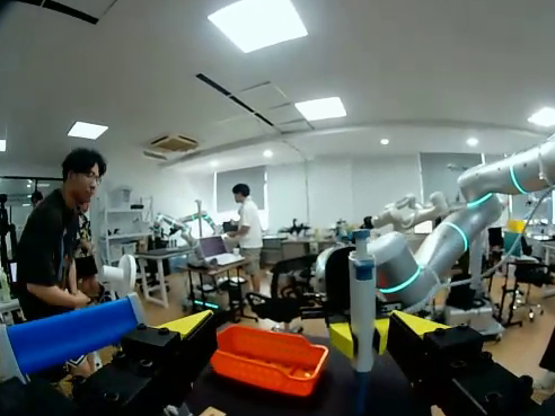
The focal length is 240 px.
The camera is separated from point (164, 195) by 5197 mm.
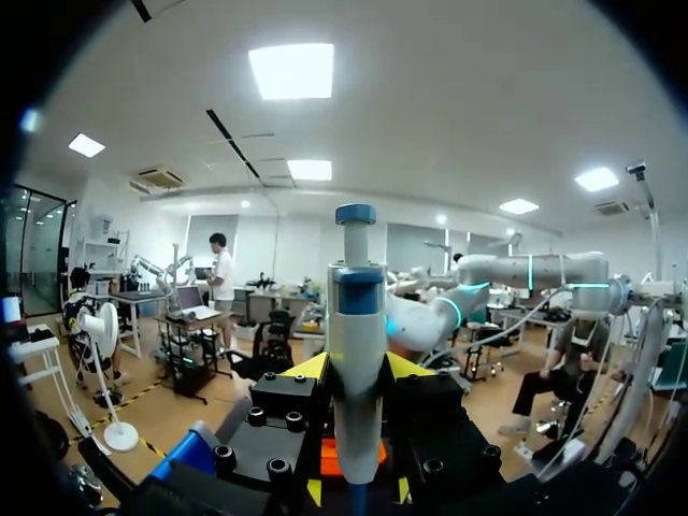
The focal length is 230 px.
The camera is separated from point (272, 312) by 3057 mm.
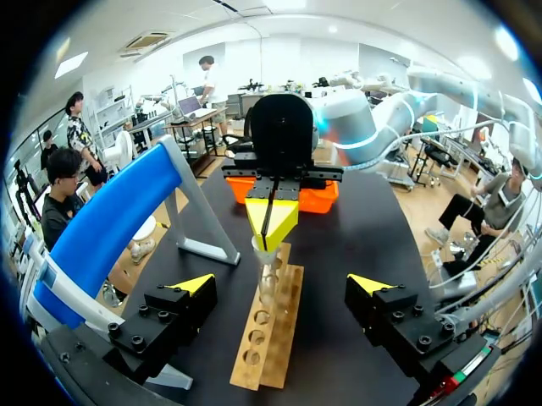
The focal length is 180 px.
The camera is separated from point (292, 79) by 3837 mm.
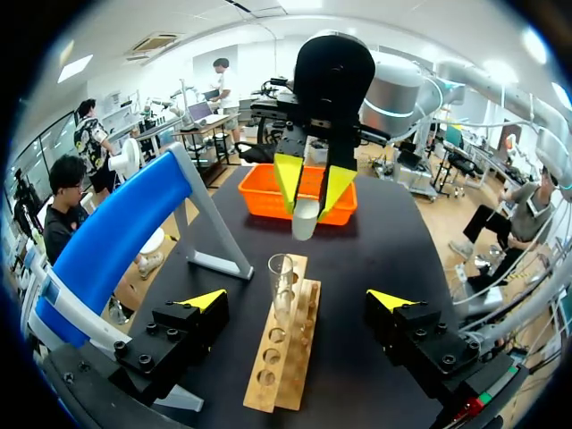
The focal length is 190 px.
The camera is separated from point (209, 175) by 2236 mm.
